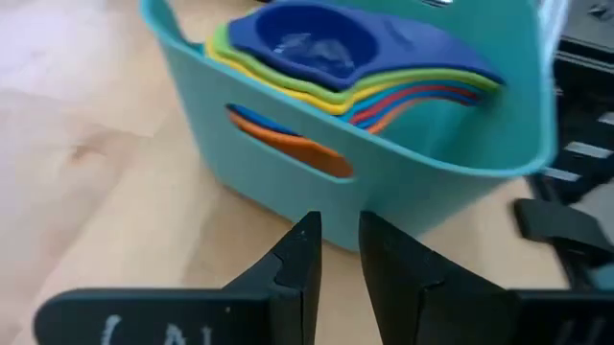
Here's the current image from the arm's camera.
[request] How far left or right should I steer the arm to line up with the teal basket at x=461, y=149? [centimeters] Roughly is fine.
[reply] right 6
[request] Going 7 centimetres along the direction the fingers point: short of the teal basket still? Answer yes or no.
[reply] no
